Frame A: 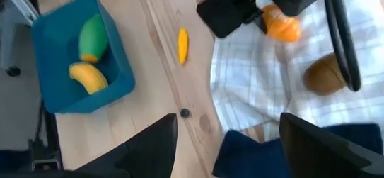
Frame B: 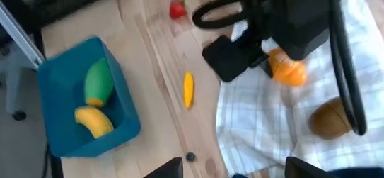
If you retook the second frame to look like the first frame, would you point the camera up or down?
down
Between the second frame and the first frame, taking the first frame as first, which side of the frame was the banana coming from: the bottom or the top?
the top
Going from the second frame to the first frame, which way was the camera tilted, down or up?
down
